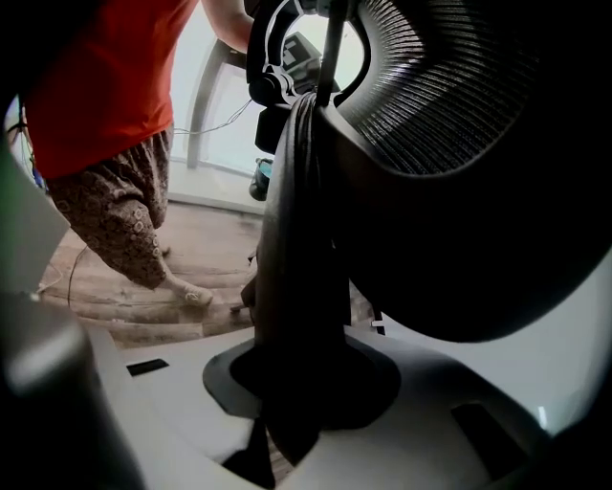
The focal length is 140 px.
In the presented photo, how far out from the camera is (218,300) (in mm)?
805

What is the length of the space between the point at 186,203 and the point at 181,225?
0.18 m

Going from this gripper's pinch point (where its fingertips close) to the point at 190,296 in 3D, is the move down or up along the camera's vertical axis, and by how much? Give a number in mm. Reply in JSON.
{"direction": "down", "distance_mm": 240}

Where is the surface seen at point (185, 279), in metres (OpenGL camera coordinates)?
(-0.744, -0.222, -0.728)

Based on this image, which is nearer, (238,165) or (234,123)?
(234,123)

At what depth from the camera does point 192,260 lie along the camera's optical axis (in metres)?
0.80

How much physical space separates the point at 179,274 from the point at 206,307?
0.27m

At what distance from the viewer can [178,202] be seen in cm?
83.9

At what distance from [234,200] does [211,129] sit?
1.836 feet

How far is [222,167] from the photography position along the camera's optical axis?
1.03m

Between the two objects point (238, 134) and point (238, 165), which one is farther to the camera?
point (238, 165)

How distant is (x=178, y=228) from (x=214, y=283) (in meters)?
0.47

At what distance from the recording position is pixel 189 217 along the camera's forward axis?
873 mm

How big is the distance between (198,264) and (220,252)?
0.17 m

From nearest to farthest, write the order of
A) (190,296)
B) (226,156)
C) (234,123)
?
(190,296) < (234,123) < (226,156)

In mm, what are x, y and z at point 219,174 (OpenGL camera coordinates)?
(-715, 571, -1018)

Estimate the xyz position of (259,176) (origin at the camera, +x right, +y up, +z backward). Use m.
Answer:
(-0.344, 0.497, -0.981)

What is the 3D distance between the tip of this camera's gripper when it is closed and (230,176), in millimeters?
1315

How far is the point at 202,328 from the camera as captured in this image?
66.9 centimetres

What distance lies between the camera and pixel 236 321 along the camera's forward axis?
81.8 cm

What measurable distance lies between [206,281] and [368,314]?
5.777ft

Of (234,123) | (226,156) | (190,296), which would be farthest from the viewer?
(226,156)

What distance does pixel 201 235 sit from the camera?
88.8cm

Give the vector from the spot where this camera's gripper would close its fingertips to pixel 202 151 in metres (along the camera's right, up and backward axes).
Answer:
(-0.817, 0.784, -0.775)

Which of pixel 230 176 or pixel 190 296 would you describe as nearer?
pixel 190 296

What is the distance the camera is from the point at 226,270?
915 millimetres
